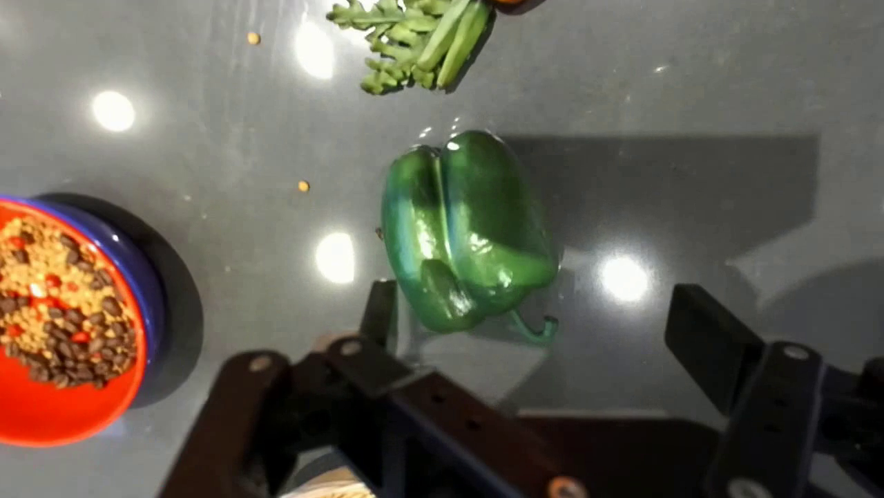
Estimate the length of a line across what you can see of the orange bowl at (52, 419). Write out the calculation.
True span ≈ 12.3 cm
Opposite edges: (82, 214), (82, 439)
Span in the image = 439 − 214 = 225 px
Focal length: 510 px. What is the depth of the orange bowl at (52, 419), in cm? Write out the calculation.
Depth = focal length × true span / span in the image = 510 × 12.3 / 225 = 27.9 cm
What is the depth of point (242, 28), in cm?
25.8
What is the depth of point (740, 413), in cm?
8.8
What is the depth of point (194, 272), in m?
0.302
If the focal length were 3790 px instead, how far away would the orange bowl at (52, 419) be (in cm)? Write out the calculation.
Depth = focal length × true span / span in the image = 3790 × 12.3 / 225 = 207.2 cm
